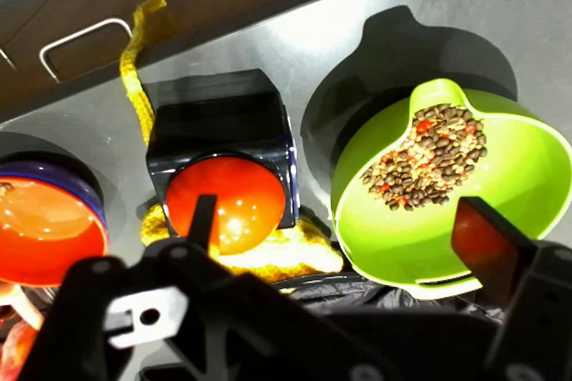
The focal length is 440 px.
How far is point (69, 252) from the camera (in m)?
0.443
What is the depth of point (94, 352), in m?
0.082
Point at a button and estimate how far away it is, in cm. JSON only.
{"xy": [257, 205], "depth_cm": 31.1}
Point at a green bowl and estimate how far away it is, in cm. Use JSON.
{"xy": [519, 160], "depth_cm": 38.9}
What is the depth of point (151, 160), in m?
0.318
